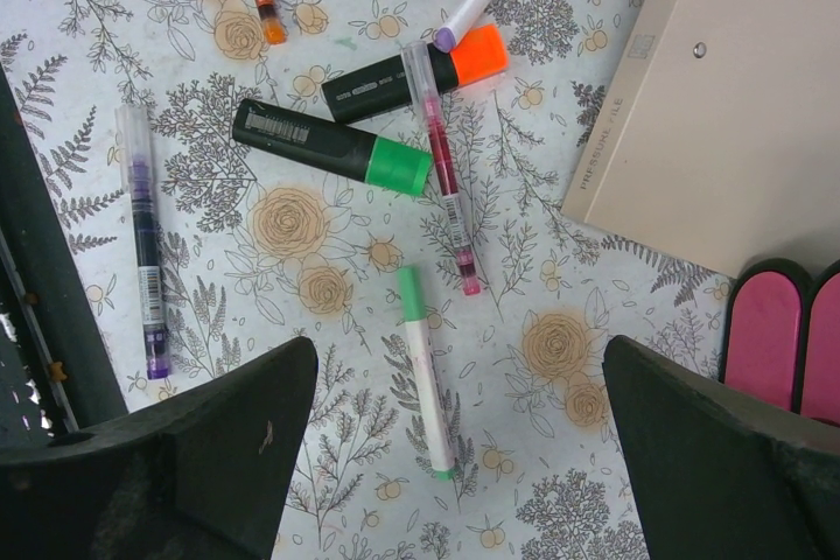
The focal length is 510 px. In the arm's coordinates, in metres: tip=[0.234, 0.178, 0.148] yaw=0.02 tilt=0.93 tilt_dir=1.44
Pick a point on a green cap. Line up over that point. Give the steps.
Green cap: at (400, 163)
Going straight down, the gripper lands at: (414, 328)
Offset right in the picture ~ -0.009 m
Offset up in the picture ~ 0.089 m
Picture right, in the arm's axes = (cos(yaw), sin(yaw)) = (cos(0.02), sin(0.02)) = (1.000, 0.020)
Picture up, in the arm's axes = (-sin(yaw), cos(yaw)) = (-0.020, 1.000)
Move = offset right * picture right + offset up * picture up = -0.009 * (1.000, 0.020) + 0.089 * (-0.020, 1.000) = (-0.011, 0.089) m
New position = tip + move = (0.234, 0.178) + (-0.011, 0.089) = (0.223, 0.267) m
Length of the move = sqrt((-0.011)**2 + 0.089**2) = 0.090 m
Lined up before the move (within 0.02 m)? 0.090 >= 0.02, so no
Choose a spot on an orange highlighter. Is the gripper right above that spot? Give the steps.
Orange highlighter: at (273, 29)
Going straight down, the gripper lands at: (414, 328)
Offset right in the picture ~ -0.078 m
Offset up in the picture ~ 0.163 m
Picture right, in the arm's axes = (cos(yaw), sin(yaw)) = (cos(0.02), sin(0.02)) = (1.000, 0.020)
Picture up, in the arm's axes = (-sin(yaw), cos(yaw)) = (-0.020, 1.000)
Move = offset right * picture right + offset up * picture up = -0.078 * (1.000, 0.020) + 0.163 * (-0.020, 1.000) = (-0.081, 0.161) m
New position = tip + move = (0.234, 0.178) + (-0.081, 0.161) = (0.153, 0.339) m
Length of the move = sqrt((-0.081)**2 + 0.161**2) = 0.180 m
Lined up (within 0.02 m)? 0.180 >= 0.02, so no
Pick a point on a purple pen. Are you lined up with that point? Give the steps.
Purple pen: at (132, 116)
Going straight down, the gripper lands at: (414, 328)
Offset right in the picture ~ -0.145 m
Offset up in the picture ~ 0.109 m
Picture right, in the arm's axes = (cos(yaw), sin(yaw)) = (cos(0.02), sin(0.02)) = (1.000, 0.020)
Picture up, in the arm's axes = (-sin(yaw), cos(yaw)) = (-0.020, 1.000)
Move = offset right * picture right + offset up * picture up = -0.145 * (1.000, 0.020) + 0.109 * (-0.020, 1.000) = (-0.147, 0.106) m
New position = tip + move = (0.234, 0.178) + (-0.147, 0.106) = (0.087, 0.284) m
Length of the move = sqrt((-0.147)**2 + 0.106**2) = 0.181 m
Lined up (within 0.02 m)? 0.181 >= 0.02, so no
